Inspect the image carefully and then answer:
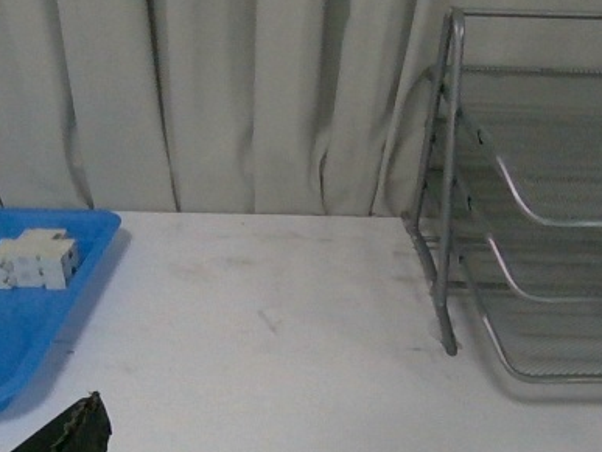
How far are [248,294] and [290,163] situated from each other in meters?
0.171

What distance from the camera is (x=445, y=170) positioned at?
54.9 centimetres

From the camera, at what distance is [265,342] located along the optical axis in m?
0.537

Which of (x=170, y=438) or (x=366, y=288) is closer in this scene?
(x=170, y=438)

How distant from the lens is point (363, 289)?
0.618 m

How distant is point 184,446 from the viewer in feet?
1.398

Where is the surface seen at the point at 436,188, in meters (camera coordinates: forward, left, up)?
(0.715, -0.154, 0.042)

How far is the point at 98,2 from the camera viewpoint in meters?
0.614

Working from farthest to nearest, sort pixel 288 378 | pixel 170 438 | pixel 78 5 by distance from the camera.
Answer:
pixel 78 5, pixel 288 378, pixel 170 438

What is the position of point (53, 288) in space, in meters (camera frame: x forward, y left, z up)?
(0.597, 0.241, -0.061)

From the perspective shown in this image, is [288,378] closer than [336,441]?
No

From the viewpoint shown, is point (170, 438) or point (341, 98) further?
point (341, 98)

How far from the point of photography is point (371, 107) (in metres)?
0.670

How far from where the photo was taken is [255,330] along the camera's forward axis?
0.554 m

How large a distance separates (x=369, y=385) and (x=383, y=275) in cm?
17.7

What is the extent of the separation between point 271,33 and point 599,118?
36.0 centimetres

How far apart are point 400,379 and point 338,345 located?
65 mm

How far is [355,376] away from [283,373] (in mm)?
58

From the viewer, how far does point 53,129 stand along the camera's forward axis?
2.234ft

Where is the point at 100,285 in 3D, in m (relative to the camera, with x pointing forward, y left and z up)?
(0.616, 0.201, -0.059)

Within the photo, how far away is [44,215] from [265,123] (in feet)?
0.890

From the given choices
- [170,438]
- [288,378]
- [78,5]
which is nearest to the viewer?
[170,438]

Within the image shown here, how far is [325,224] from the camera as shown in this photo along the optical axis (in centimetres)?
75.3
